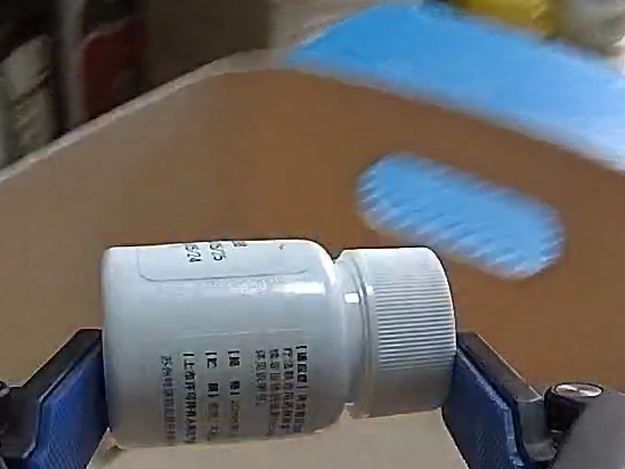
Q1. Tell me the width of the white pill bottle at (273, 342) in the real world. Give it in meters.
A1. 0.030 m

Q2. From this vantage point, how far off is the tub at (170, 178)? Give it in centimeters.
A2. 31.8 cm

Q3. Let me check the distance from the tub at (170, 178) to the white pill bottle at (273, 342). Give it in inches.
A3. 8.1 in

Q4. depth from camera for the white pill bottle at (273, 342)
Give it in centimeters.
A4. 11.7 cm

